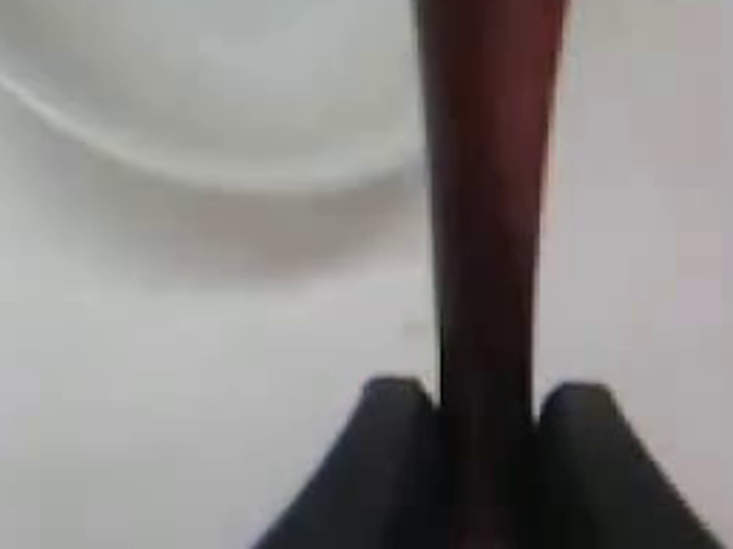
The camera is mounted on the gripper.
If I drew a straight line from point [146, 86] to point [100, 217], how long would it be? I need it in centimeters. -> 2.8 cm
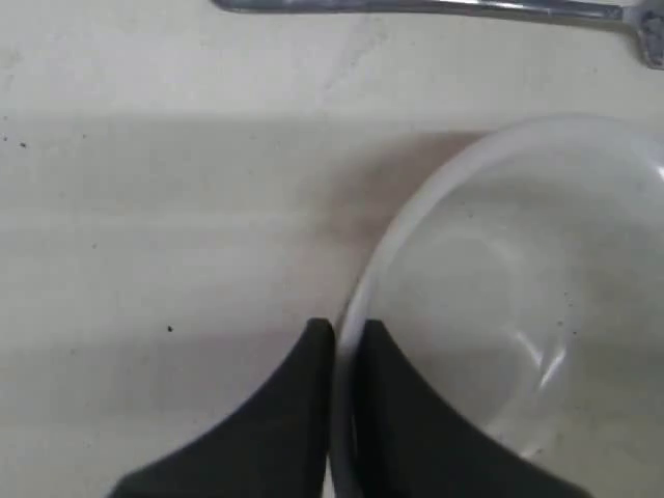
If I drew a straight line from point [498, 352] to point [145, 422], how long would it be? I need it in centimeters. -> 11.6 cm
